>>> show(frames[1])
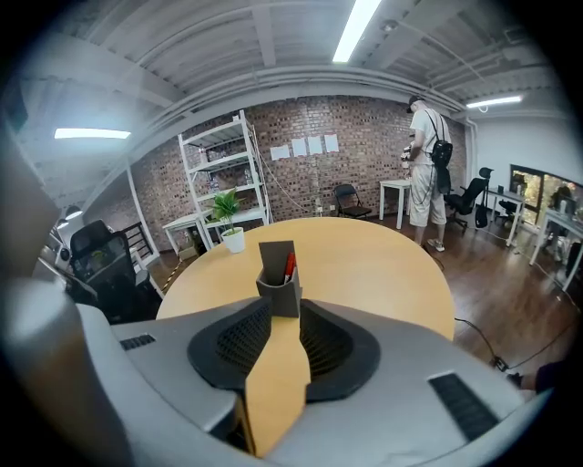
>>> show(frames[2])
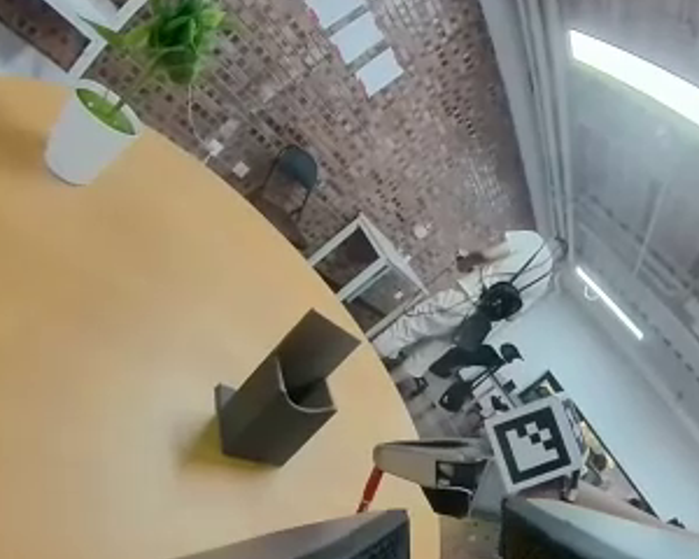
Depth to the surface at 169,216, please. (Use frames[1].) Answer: It's roughly 2.5 m from the lens.
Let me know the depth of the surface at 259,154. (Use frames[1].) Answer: About 2.1 m from the camera.
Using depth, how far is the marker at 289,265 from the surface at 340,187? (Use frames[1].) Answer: Roughly 2.2 m in a straight line.
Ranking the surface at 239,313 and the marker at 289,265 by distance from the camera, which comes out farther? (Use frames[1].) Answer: The marker at 289,265, it's more distant.
